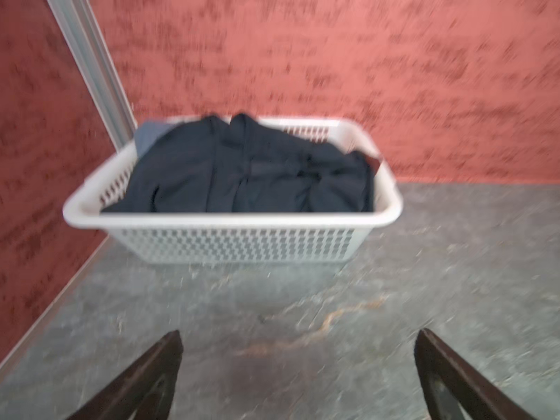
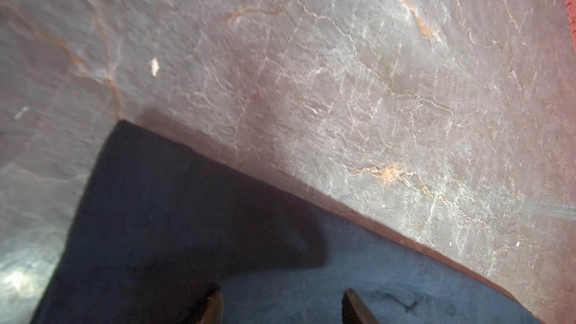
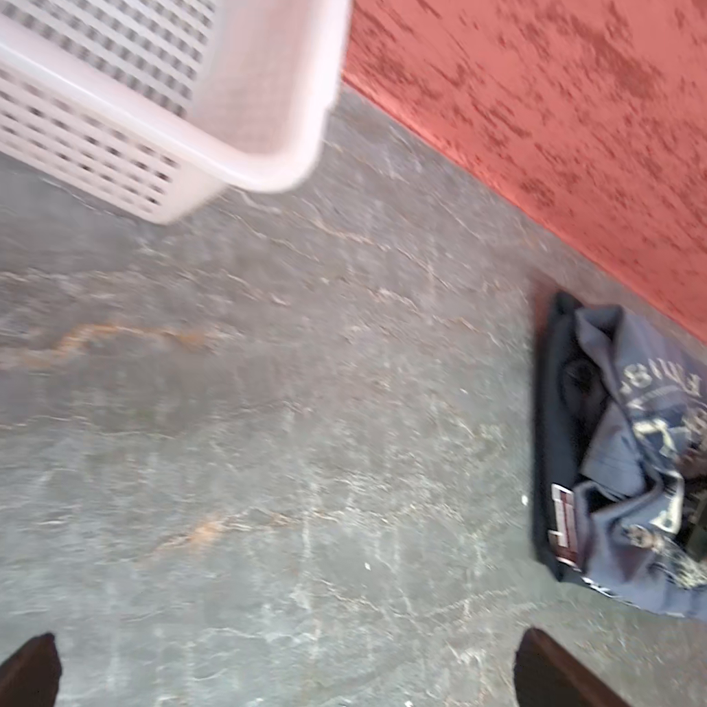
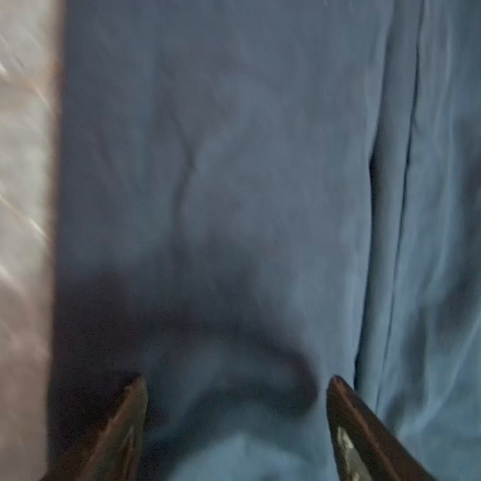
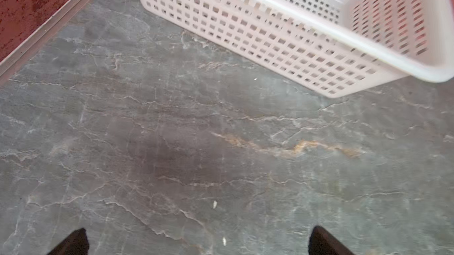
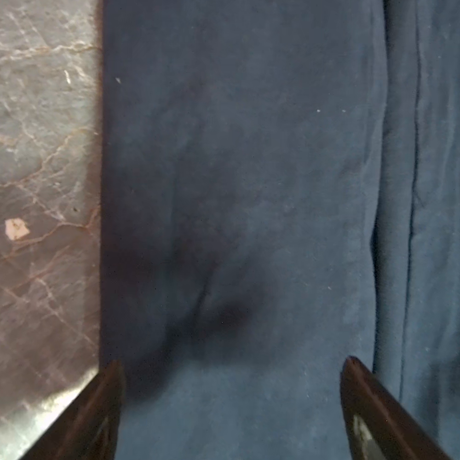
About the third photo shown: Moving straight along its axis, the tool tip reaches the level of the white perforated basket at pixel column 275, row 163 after 141 mm.
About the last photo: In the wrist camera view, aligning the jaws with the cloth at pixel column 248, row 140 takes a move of 8 mm right and 50 mm up.
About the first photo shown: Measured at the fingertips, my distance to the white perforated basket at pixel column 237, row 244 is 192 mm.
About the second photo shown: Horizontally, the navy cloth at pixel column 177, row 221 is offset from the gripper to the left.
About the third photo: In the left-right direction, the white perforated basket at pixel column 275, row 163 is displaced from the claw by 2 mm left.
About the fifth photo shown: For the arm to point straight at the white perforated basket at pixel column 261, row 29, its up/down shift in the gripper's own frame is 57 mm up.
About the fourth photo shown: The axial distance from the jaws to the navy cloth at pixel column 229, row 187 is 34 mm.
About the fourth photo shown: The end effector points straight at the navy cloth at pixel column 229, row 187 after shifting 1 mm left and 59 mm up.
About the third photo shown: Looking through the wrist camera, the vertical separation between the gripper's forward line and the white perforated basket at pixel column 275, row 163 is 82 mm up.
